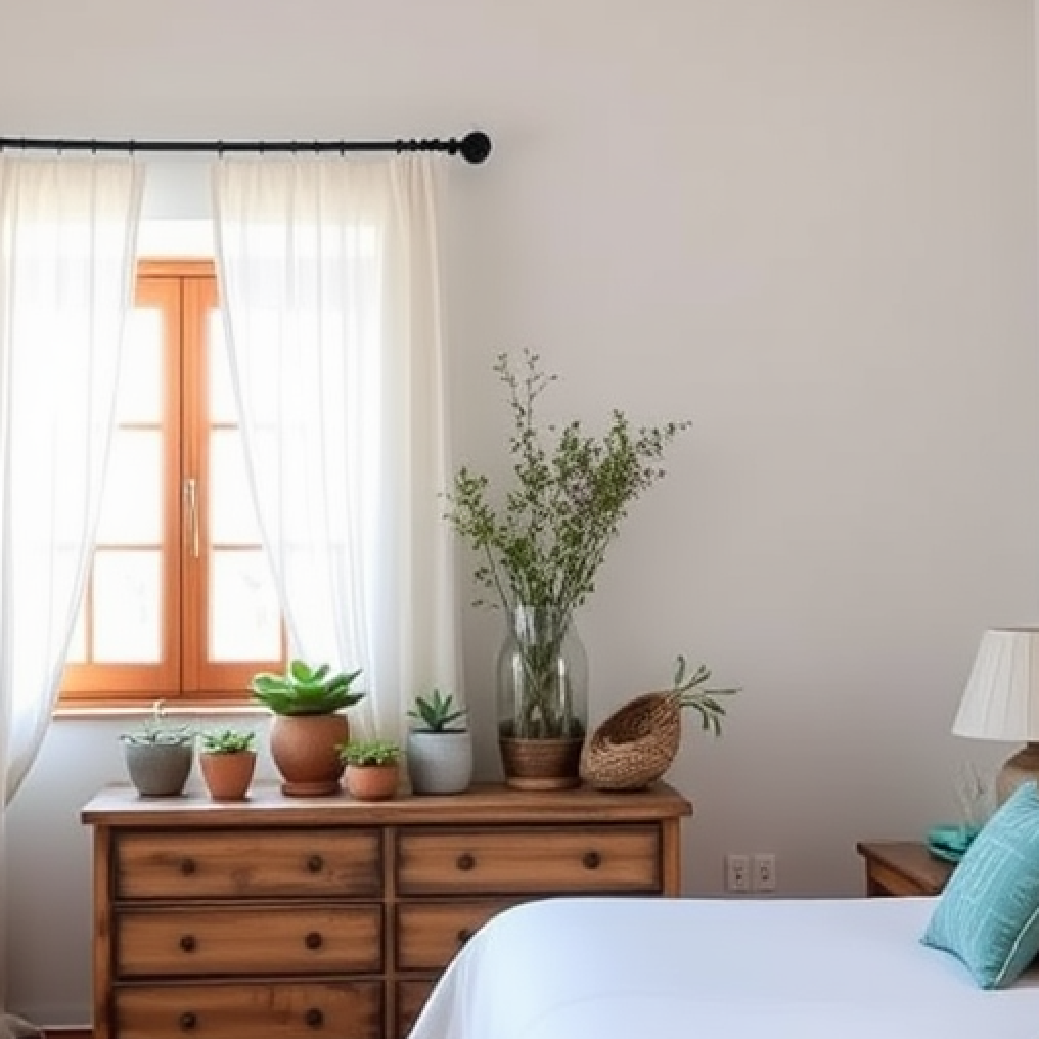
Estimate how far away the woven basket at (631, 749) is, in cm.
471.5
